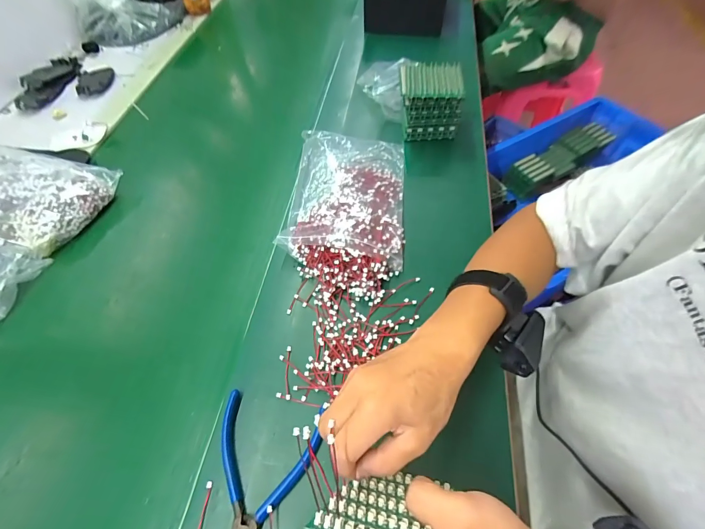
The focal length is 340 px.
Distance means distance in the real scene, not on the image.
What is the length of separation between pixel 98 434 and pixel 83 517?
0.245ft

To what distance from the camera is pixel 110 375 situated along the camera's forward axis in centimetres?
40.8

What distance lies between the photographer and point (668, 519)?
0.784 feet

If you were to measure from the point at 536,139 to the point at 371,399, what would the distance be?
3.373 feet

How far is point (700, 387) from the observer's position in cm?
21.3

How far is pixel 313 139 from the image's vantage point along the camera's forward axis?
21.09 inches

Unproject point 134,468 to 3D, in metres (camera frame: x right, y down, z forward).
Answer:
(-0.224, 0.210, 0.347)

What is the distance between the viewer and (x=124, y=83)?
2.468ft

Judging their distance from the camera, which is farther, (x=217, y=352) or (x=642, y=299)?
(x=217, y=352)

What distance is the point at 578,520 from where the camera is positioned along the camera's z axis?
0.342m

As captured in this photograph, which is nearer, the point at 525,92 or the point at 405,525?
the point at 405,525

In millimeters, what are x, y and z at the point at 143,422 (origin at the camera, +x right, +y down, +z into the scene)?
(-231, 174, 372)

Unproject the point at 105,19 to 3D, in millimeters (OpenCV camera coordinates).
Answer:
(-621, -613, 846)

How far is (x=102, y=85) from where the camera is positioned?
0.742 metres

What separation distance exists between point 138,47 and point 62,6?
179mm

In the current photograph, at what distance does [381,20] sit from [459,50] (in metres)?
0.214

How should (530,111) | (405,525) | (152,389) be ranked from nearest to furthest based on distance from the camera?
(405,525) < (152,389) < (530,111)

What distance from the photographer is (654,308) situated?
0.243 meters

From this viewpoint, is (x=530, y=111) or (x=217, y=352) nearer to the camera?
(x=217, y=352)

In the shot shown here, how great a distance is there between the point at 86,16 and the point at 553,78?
142.7cm

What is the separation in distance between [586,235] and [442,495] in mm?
255

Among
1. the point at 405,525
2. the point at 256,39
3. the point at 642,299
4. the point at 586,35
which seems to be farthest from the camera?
the point at 256,39

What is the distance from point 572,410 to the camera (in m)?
0.348
